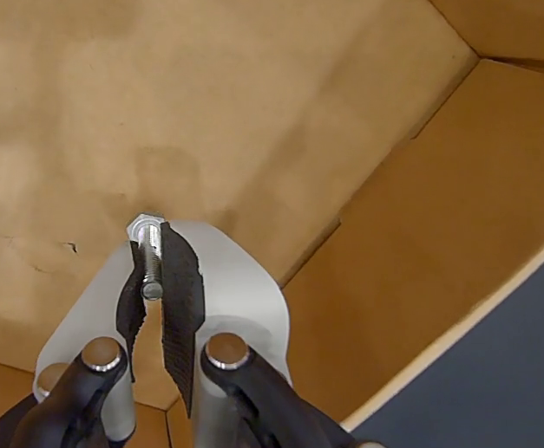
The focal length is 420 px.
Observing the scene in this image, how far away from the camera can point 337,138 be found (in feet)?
0.516

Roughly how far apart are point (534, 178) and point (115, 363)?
0.122m

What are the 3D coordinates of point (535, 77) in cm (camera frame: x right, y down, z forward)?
(7.8, -4.4, 14.1)

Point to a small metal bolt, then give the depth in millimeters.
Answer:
[147, 253], 124 millimeters

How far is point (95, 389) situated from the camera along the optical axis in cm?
7.4

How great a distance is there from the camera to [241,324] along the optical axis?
0.096 metres

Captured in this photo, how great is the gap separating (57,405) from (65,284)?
9.2 cm

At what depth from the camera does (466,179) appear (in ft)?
0.469

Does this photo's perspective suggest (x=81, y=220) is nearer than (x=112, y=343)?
No

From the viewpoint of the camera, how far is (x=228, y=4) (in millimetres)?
123

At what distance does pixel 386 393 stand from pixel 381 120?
3.65 inches

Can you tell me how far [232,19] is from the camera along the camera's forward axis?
0.126 meters

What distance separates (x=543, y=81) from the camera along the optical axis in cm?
13.8

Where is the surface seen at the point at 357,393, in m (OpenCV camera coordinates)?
(0.026, 0.054, 0.135)

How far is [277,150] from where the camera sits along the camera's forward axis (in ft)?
0.496

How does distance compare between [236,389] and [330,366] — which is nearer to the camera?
[236,389]

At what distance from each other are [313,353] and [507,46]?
0.117 meters

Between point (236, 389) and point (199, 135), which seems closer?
point (236, 389)
